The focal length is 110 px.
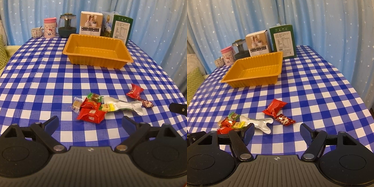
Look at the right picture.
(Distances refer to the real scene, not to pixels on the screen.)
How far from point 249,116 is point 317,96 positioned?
0.762 ft

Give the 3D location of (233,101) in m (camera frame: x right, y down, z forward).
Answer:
(-0.185, 0.030, 0.398)

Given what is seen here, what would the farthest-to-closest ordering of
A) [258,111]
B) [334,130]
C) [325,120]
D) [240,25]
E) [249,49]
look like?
[240,25] > [249,49] > [258,111] > [325,120] > [334,130]

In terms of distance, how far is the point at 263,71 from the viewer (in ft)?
1.742

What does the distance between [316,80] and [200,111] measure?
1.703 feet

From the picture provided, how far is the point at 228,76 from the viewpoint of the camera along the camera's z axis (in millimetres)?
465

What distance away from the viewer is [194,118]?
1.157 feet

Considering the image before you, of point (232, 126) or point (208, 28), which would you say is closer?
point (232, 126)

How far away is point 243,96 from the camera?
410 mm

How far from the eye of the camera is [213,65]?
1210mm

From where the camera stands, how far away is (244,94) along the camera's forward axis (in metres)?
0.422

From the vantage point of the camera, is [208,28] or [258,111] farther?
[208,28]

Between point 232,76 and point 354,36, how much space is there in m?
0.985

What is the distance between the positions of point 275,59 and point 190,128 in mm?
521

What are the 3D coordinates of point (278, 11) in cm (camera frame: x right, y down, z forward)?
(-1.2, -65.8, 67.6)

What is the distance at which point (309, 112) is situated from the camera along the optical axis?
0.988ft

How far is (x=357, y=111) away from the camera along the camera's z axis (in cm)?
26.3

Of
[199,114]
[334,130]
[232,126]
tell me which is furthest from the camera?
[199,114]

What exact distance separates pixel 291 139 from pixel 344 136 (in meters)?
0.190

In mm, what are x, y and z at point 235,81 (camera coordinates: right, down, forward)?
(-191, -54, 425)

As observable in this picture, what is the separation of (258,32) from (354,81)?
3.328 feet

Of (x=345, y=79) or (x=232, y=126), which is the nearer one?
(x=232, y=126)

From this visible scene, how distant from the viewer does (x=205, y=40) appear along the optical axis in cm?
97.3
